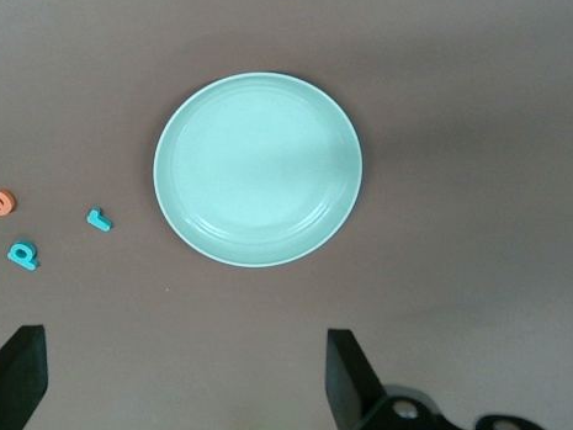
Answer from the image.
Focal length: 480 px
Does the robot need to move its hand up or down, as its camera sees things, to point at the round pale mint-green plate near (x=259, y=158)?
Up
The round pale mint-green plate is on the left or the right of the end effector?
Right
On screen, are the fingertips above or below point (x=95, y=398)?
Above
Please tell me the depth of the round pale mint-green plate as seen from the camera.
47.2 cm
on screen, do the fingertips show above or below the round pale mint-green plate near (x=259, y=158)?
Below
